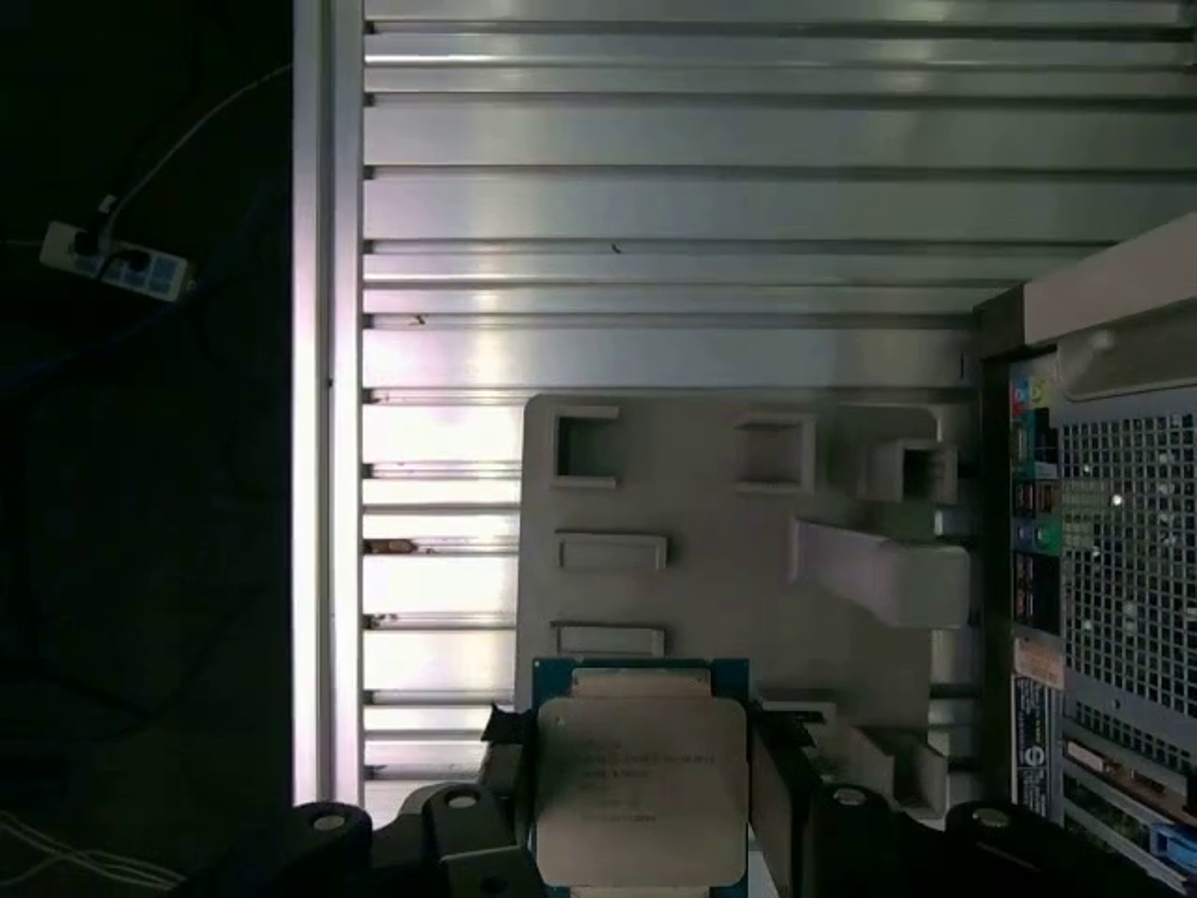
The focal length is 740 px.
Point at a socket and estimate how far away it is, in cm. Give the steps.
Pixel: (163, 279)
Edge pixels: (43, 242), (189, 283)
Span in pixels = sqrt((189 - 43)^2 + (283 - 242)^2) = 152 px
Physical span ≈ 24.1 cm
Distance from the camera = focal length * physical span / span in pixels = 740 * 24.1 / 152 = 117.3 cm
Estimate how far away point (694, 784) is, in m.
0.150
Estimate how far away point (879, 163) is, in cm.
39.5
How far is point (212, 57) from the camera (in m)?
1.189
